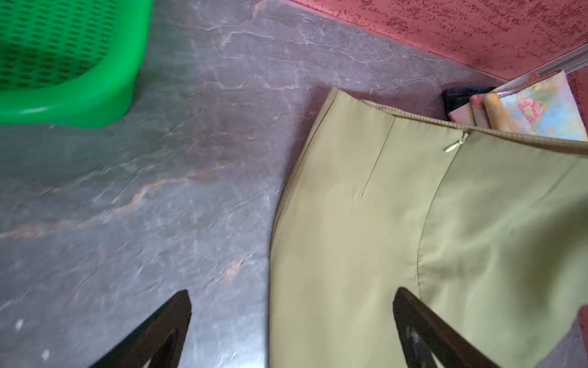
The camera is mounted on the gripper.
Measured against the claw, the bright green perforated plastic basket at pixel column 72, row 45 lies left.
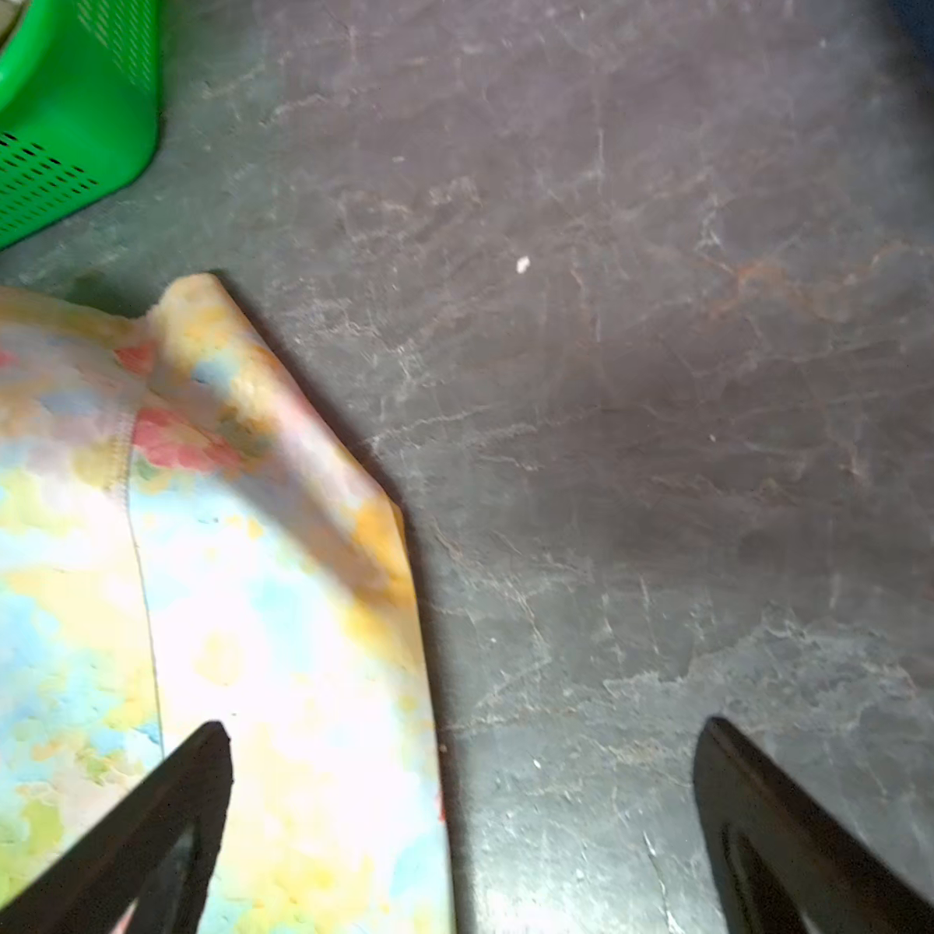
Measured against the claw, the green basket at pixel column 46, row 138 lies left.
